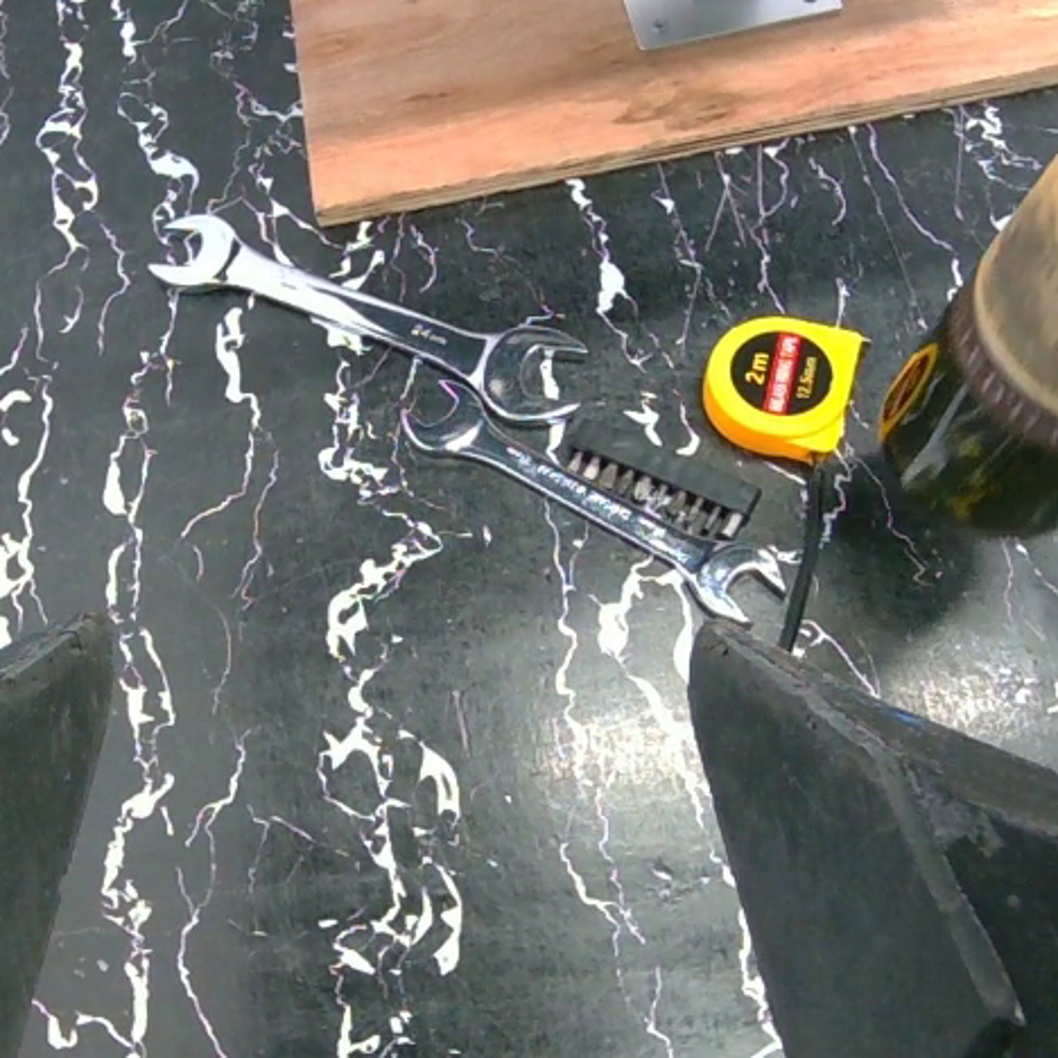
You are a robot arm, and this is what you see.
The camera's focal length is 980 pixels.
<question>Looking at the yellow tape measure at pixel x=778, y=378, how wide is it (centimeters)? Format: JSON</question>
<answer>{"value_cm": 5.6}</answer>
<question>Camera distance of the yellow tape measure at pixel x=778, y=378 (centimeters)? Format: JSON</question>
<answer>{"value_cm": 39.1}</answer>
